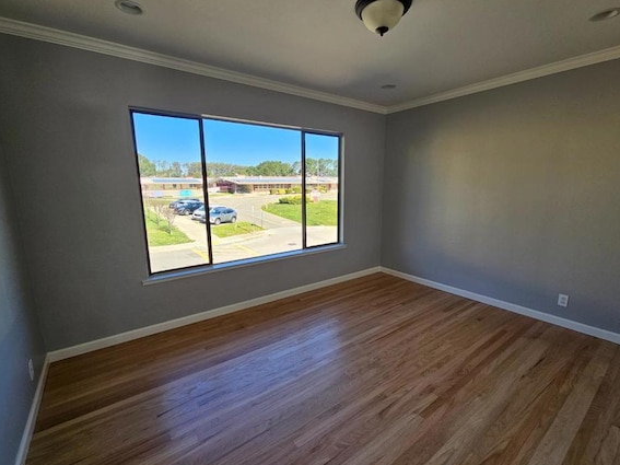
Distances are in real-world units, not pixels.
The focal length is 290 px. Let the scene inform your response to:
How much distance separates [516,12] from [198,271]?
3.39 metres

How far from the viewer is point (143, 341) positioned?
2.72 meters

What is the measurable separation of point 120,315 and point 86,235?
792 mm

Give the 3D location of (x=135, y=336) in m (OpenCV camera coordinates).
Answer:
(-1.68, 1.00, 2.77)

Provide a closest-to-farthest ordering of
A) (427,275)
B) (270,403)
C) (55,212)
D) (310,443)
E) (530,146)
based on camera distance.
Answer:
1. (310,443)
2. (270,403)
3. (55,212)
4. (530,146)
5. (427,275)

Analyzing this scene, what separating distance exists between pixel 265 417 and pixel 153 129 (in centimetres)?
262

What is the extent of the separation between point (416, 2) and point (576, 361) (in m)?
3.03

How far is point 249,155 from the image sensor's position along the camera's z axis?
339 centimetres

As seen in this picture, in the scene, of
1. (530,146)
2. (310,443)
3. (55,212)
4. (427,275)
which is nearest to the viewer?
(310,443)

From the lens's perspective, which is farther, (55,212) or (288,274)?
(288,274)

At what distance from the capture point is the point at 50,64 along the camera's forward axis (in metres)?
2.21

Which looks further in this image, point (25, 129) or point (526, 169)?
point (526, 169)

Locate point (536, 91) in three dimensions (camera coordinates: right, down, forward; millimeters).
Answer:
(2325, -1444, 2916)

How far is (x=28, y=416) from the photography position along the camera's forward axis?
1745 mm

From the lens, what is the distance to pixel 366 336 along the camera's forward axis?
279 cm

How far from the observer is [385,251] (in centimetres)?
475

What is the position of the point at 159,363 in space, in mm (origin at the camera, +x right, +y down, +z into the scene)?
(-1263, 1103, 2402)

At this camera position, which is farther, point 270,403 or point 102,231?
point 102,231

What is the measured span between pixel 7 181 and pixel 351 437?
2914 millimetres

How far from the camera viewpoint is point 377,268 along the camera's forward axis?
4.85 m

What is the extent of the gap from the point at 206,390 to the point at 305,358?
2.66 ft

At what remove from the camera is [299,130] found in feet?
12.2

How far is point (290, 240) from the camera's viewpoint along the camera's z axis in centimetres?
389
